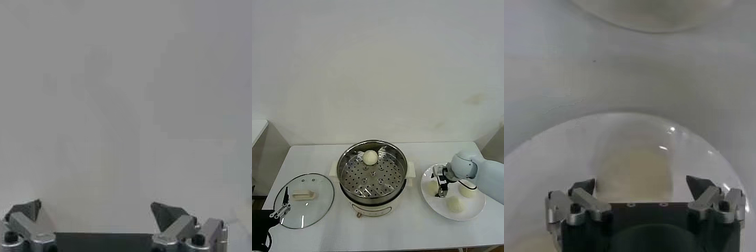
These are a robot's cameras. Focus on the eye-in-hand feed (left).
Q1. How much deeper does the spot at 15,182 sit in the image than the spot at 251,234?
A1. About 39.8 cm

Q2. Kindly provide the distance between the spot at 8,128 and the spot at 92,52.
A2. About 30.1 cm

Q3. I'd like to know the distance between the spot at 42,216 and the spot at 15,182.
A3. About 11.9 cm

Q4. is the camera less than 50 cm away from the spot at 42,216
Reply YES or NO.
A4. NO

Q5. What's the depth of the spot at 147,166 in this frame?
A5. About 72.1 cm

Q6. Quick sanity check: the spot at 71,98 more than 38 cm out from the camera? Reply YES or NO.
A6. YES

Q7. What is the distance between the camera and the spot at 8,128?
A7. About 73.9 cm

